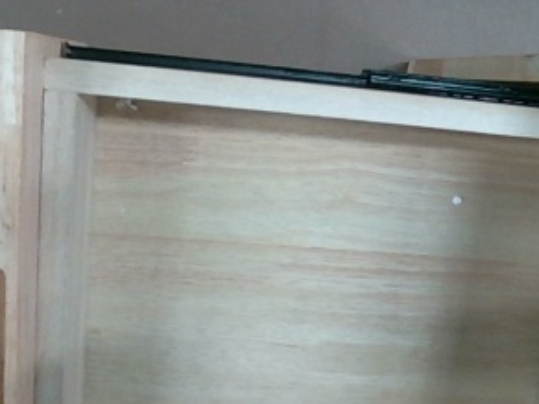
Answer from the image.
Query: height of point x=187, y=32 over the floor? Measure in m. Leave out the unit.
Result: 0.000
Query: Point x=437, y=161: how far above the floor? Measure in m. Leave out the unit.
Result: 0.216
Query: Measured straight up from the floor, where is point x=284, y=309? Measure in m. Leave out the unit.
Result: 0.214
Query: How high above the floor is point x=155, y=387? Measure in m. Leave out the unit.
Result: 0.213
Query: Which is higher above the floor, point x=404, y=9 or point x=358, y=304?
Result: point x=358, y=304
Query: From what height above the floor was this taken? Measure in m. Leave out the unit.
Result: 0.585
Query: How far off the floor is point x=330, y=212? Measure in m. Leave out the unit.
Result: 0.215
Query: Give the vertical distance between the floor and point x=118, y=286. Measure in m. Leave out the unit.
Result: 0.214
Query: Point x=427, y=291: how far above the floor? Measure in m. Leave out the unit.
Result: 0.215
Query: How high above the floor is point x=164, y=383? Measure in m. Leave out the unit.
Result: 0.213
